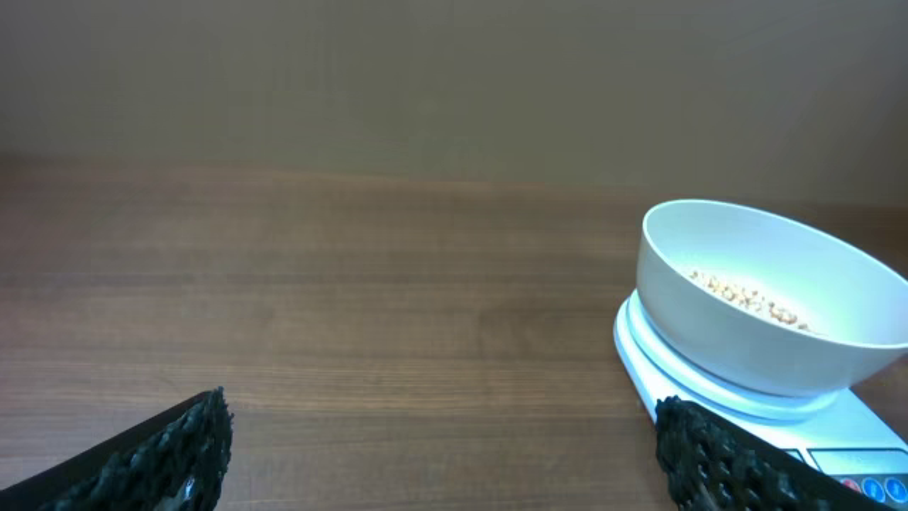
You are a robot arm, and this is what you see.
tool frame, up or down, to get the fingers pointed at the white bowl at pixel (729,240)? down
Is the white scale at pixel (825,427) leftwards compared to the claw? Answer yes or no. no
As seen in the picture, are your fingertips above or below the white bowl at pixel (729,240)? below
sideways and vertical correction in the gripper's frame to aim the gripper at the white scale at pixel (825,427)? right: 9.2 inches, down: 5.9 inches
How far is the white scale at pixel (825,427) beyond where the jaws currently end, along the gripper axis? 5.5 inches
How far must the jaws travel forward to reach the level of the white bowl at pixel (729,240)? 10.6 inches
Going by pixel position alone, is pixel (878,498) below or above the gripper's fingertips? below
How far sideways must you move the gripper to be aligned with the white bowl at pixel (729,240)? right: 8.8 inches
